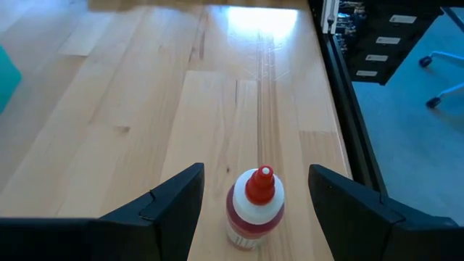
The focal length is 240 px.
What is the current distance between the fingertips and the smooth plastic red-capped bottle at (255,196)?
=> 1.4 centimeters.
